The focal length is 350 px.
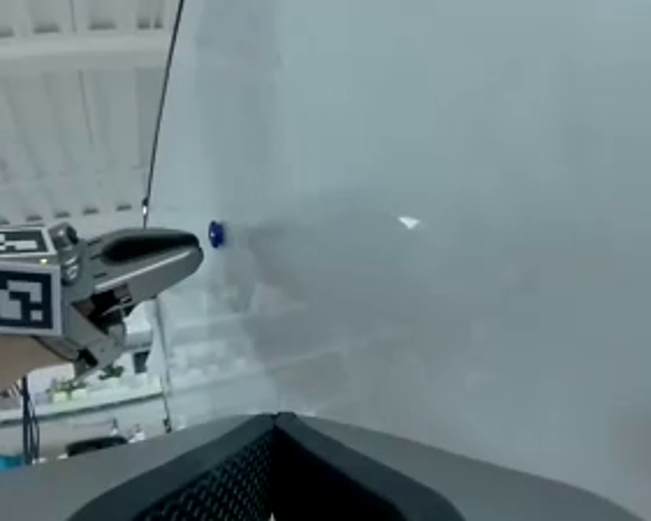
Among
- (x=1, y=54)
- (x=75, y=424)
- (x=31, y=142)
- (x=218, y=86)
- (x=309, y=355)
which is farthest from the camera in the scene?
(x=75, y=424)

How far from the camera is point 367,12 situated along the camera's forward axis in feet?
0.530

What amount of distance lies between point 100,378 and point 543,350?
109.38 inches

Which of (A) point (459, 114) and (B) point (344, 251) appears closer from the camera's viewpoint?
(A) point (459, 114)

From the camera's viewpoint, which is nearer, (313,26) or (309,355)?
(313,26)

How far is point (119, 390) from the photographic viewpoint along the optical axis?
217.1cm

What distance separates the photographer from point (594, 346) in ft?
0.334

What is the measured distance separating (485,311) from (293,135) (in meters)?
0.172

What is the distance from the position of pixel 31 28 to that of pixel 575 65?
2.234 meters

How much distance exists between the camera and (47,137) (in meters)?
1.823

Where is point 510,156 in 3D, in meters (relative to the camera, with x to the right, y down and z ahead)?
(0.068, -0.037, 0.118)

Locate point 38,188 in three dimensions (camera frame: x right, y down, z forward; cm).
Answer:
(-223.2, -53.7, 216.5)

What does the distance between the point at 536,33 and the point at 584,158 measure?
0.046 meters

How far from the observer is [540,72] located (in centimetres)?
10.3

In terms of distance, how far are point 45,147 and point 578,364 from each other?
2790mm

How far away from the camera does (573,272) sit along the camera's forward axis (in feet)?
0.349

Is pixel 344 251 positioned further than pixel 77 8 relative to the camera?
No

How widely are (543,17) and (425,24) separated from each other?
55mm

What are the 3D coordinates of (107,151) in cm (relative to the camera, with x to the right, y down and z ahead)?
(-158.4, -78.9, 218.7)

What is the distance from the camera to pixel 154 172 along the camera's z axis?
772 mm

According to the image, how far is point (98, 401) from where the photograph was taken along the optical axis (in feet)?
6.800

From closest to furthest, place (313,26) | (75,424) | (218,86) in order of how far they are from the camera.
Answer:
(313,26) < (218,86) < (75,424)

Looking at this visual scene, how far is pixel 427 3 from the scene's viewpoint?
132 mm
